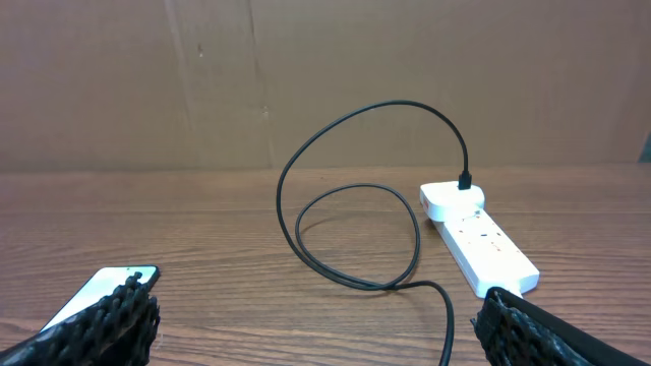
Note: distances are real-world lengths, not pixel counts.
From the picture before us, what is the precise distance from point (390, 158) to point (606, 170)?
36.1cm

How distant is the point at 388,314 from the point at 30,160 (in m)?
0.830

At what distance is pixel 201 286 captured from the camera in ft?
1.196

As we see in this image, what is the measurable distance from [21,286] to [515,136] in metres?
0.743

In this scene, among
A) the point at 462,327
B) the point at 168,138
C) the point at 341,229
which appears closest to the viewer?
the point at 462,327

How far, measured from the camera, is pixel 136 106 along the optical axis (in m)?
0.629

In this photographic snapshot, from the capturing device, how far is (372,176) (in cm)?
59.0

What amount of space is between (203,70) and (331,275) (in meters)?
0.431

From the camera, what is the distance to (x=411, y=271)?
1.200ft

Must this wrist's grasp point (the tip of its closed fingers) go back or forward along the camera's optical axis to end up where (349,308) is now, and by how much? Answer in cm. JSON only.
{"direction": "forward", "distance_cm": 23.0}

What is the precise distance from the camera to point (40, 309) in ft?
1.142

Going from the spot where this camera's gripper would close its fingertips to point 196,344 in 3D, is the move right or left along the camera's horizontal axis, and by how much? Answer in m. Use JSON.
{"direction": "left", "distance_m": 0.114}

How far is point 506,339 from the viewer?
8.4 centimetres

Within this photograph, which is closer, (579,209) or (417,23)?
(579,209)

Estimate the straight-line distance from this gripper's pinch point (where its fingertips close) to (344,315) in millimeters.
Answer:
243

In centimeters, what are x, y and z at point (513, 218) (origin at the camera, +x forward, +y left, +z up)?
(44.4, -25.8, -5.0)

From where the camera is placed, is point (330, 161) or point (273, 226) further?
point (330, 161)

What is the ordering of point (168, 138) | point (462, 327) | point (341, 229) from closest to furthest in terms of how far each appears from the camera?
point (462, 327)
point (341, 229)
point (168, 138)

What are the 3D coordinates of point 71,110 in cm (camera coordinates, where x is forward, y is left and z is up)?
(65.1, 50.0, 14.2)

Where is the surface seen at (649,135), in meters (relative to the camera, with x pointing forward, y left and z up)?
(0.550, -0.548, 0.077)

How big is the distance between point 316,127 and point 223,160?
203 mm

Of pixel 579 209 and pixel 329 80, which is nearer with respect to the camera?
pixel 579 209

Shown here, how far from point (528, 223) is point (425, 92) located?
0.857ft

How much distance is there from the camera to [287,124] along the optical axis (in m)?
0.612

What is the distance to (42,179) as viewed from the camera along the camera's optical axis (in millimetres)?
675

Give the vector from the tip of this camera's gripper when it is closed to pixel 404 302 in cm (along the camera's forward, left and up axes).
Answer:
(23.2, -8.1, -8.5)

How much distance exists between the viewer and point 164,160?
0.675 meters
